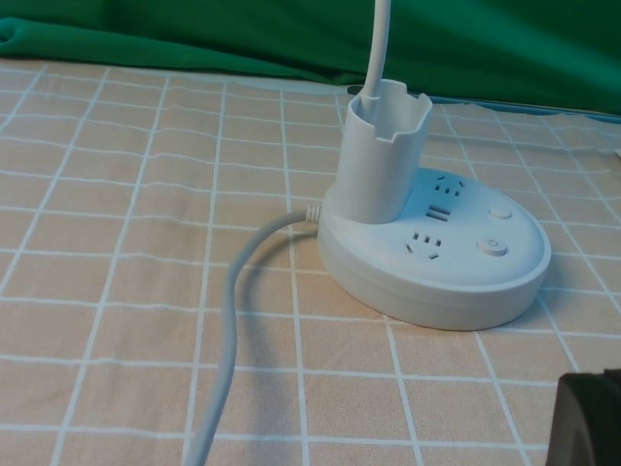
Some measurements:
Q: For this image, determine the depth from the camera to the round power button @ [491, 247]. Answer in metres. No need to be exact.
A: 0.36 metres
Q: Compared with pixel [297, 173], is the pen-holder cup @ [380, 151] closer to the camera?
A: yes
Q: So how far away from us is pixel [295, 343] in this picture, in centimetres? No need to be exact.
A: 33 centimetres
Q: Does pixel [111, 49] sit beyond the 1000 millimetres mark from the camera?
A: no
